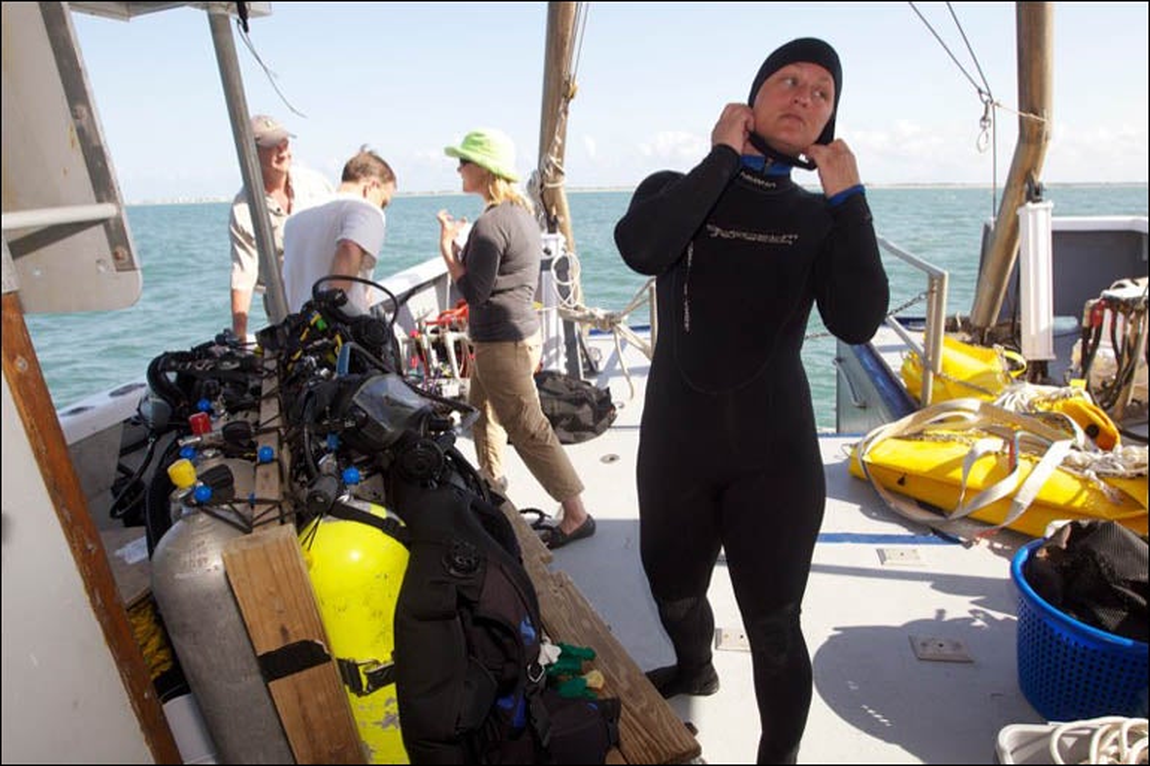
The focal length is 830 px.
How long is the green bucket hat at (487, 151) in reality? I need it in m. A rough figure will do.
0.26 m
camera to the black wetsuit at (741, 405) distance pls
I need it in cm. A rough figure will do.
196 cm
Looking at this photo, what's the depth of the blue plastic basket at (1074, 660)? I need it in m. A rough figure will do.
2.14 m
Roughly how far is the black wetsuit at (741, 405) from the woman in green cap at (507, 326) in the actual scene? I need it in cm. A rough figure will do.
133 cm
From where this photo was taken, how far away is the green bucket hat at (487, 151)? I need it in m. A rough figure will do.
2.98 m
